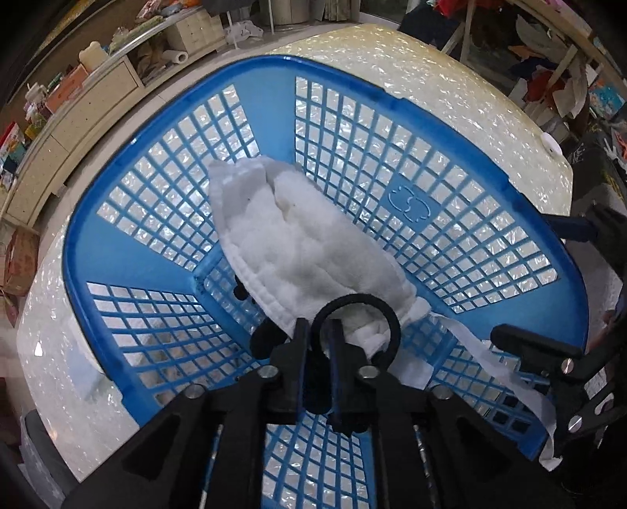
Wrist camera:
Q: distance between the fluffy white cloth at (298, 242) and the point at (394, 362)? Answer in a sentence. The Euclidean distance from the fluffy white cloth at (298, 242) to the point at (394, 362) measures 12.7 cm.
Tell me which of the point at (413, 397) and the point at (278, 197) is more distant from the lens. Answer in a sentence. Between the point at (413, 397) and the point at (278, 197), the one lying at greater depth is the point at (278, 197).
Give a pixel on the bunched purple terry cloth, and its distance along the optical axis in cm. I can't find the bunched purple terry cloth in this picture.
